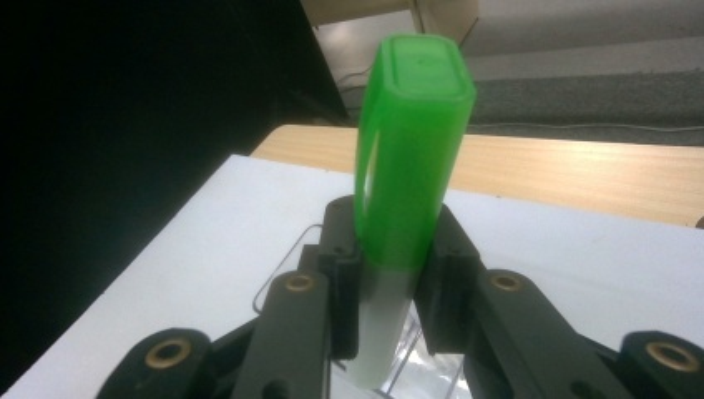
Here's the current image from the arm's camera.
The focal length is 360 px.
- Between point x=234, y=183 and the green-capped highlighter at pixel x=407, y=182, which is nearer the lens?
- the green-capped highlighter at pixel x=407, y=182
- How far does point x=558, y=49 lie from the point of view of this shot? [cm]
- 155.4 centimetres
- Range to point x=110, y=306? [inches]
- 16.2 inches
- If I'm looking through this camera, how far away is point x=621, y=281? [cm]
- 22.8 centimetres
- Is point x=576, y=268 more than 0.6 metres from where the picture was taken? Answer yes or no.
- no
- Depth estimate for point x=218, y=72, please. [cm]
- 115.4 centimetres
